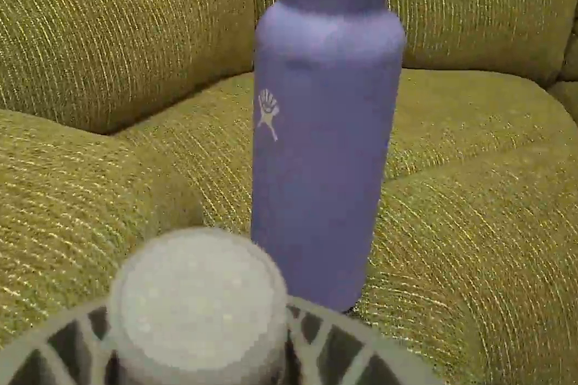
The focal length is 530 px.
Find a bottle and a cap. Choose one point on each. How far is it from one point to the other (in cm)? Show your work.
Bottle: pixel (328, 47), depth ≈ 23.3 cm
Cap: pixel (197, 303), depth ≈ 9.9 cm
Gap in the image plane ≈ 9.5 cm
Depth gap = 23.3 - 9.9 = 13.4 cm
Total distance = sqrt(gap in the image plane^2 + depth gap^2) = sqrt(9.5^2 + 13.4^2) = 16.4 cm
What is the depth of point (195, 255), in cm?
10.4
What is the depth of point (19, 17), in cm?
56.2
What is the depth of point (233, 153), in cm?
57.8
